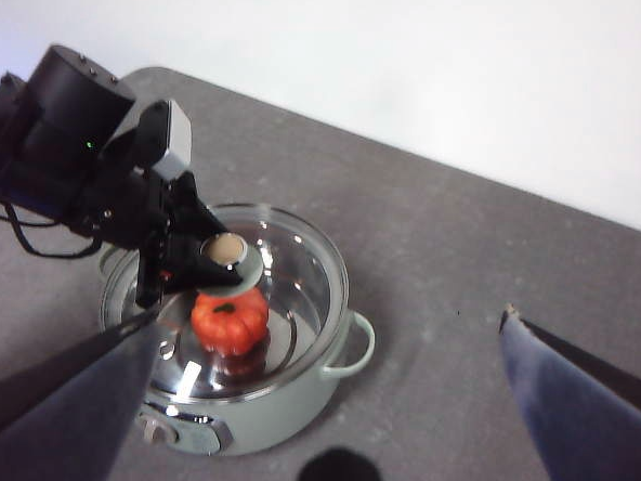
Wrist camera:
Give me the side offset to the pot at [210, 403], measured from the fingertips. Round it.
0.10 m to the left
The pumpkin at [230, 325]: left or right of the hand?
Left
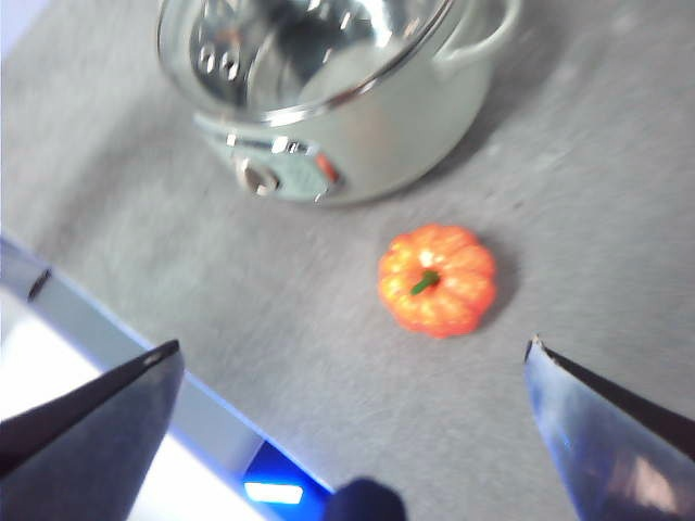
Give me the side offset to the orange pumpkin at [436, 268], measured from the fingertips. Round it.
0.05 m to the right
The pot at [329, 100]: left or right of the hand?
Left
